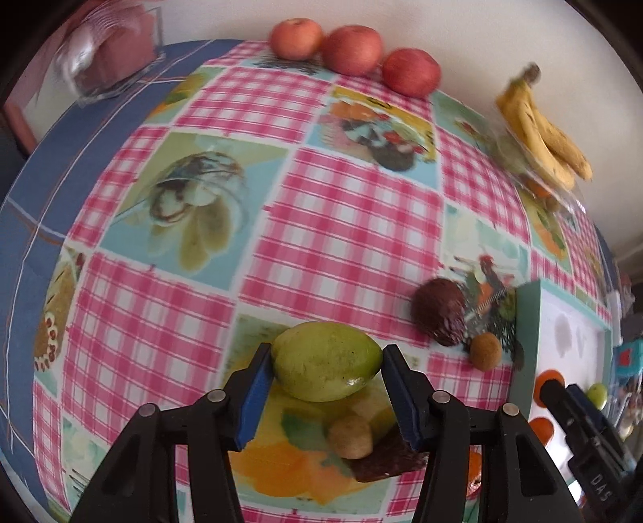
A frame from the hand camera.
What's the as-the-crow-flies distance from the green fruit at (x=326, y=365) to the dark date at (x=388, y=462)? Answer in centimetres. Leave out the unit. 6.8
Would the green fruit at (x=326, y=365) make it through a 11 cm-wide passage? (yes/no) yes
